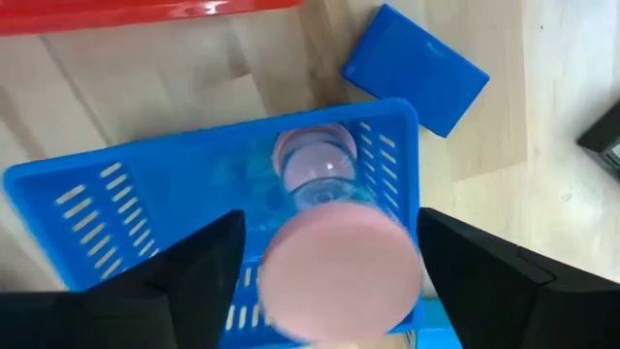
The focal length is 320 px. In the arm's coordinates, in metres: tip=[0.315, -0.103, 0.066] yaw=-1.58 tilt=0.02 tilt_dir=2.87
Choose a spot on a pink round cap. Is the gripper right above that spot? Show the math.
Pink round cap: pixel (339, 276)
Going straight down, the gripper lands at: (338, 225)
Error right in the picture ~ -0.002 m
Error up in the picture ~ 0.000 m
Picture right, in the arm's axes = (cos(yaw), sin(yaw)) = (cos(-1.58), sin(-1.58)) = (-0.009, -1.000)
Picture up, in the arm's axes = (-sin(yaw), cos(yaw)) = (1.000, -0.009)
Move = error right * picture right + error up * picture up = -0.002 * (-0.009, -1.000) + 0.000 * (1.000, -0.009) = (0.000, 0.002) m
Goal = tip + move = (0.315, -0.103) + (0.000, 0.002) = (0.315, -0.101) m
Distance to move = sqrt(0.000**2 + 0.002**2) = 0.002 m
Lined up (within 0.02 m)? 0.002 < 0.02, so yes
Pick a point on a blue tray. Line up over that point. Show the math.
Blue tray: pixel (146, 174)
Going straight down, the gripper lands at: (338, 225)
Error right in the picture ~ -0.101 m
Error up in the picture ~ -0.009 m (measured in the arm's xy plane; from this camera angle, the point appears above the landing spot)
Picture right, in the arm's axes = (cos(yaw), sin(yaw)) = (cos(-1.58), sin(-1.58)) = (-0.009, -1.000)
Picture up, in the arm's axes = (-sin(yaw), cos(yaw)) = (1.000, -0.009)
Move = error right * picture right + error up * picture up = -0.101 * (-0.009, -1.000) + (-0.009) * (1.000, -0.009) = (-0.008, 0.101) m
Goal = tip + move = (0.315, -0.103) + (-0.008, 0.101) = (0.307, -0.002) m
Distance to move = sqrt((-0.008)**2 + 0.101**2) = 0.101 m
Lined up before the move (within 0.02 m)? 0.101 >= 0.02, so no
